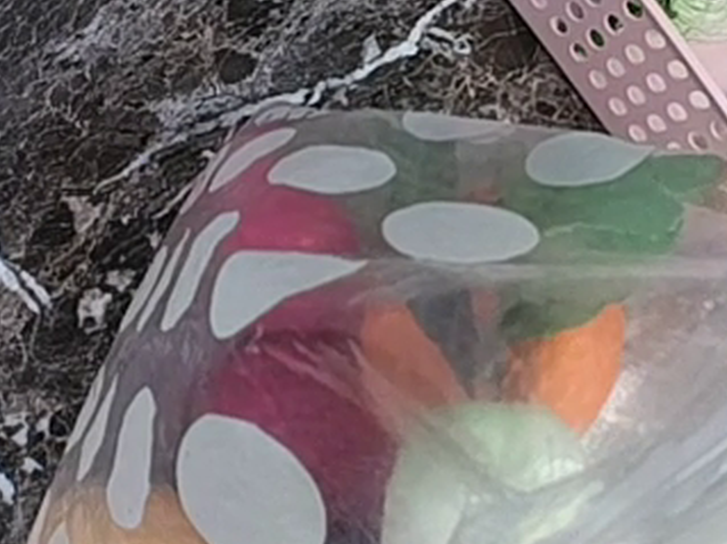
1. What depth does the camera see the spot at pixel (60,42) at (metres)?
0.291 metres
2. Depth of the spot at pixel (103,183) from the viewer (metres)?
0.288 metres
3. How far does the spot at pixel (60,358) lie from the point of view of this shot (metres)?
0.275 metres
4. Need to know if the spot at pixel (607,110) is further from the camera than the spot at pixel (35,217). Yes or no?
Yes
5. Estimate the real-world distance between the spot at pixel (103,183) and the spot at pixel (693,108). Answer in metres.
0.231 metres
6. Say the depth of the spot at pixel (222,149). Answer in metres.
0.294 metres
